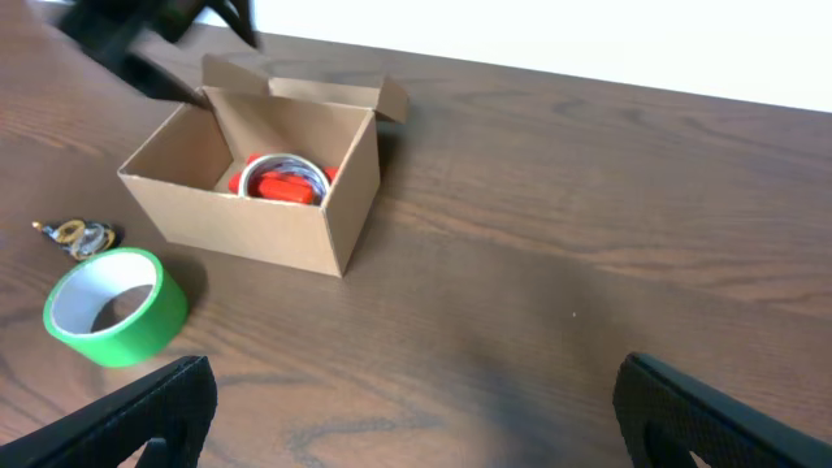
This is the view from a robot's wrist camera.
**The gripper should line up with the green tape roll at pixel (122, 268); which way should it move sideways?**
left

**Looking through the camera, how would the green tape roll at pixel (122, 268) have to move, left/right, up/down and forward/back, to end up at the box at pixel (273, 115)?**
right by 11.8 centimeters / up by 15.3 centimeters / forward by 5.6 centimeters

